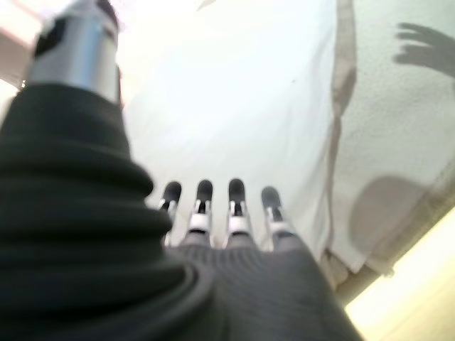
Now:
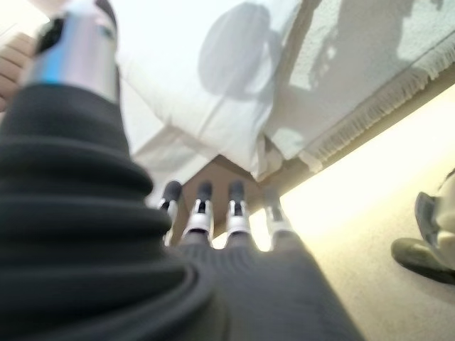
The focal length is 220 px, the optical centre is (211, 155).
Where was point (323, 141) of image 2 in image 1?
[389, 243]
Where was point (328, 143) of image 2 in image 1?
[394, 244]
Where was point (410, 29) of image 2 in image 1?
[445, 123]
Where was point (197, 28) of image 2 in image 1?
[226, 146]
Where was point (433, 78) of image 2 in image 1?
out of view
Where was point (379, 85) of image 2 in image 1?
[433, 180]
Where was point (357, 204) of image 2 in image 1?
[441, 299]
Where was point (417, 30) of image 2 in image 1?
[452, 123]
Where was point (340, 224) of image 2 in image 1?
[430, 327]
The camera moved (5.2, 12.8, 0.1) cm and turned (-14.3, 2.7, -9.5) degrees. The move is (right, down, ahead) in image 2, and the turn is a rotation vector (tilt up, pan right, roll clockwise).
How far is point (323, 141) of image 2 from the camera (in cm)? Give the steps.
In image 1: (389, 243)
Lens distortion: too large to triangulate
Depth by eye: about 44.6 cm
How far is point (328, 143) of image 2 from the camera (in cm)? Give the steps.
In image 1: (394, 244)
Lens distortion: too large to triangulate
Depth by eye: about 44.9 cm
